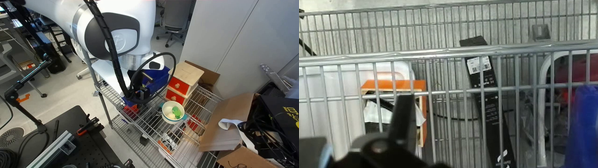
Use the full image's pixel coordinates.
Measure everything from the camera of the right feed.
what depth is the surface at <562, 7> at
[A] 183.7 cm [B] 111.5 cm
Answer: [B]
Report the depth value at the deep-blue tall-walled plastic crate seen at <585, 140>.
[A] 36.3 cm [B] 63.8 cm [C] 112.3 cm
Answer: [A]
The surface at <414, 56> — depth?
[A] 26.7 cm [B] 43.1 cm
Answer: [B]
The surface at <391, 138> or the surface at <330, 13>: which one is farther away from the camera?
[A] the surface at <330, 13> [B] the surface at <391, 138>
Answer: [A]
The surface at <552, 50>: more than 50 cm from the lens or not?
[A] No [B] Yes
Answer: [A]
